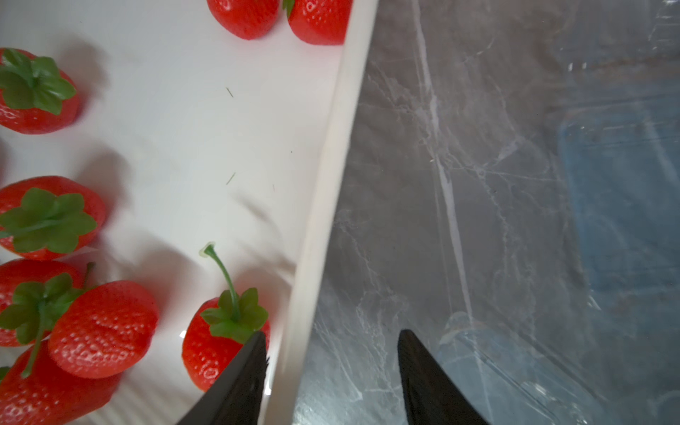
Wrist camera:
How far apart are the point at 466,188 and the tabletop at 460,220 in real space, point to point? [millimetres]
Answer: 18 mm
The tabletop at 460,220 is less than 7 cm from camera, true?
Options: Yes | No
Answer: No
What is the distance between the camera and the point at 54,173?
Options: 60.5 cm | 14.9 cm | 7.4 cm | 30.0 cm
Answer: 14.9 cm
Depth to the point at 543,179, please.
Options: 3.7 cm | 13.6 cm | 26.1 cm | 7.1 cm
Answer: 13.6 cm
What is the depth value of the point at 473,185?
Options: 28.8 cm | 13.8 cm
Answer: 13.8 cm
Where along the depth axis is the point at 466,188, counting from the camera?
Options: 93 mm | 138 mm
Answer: 138 mm
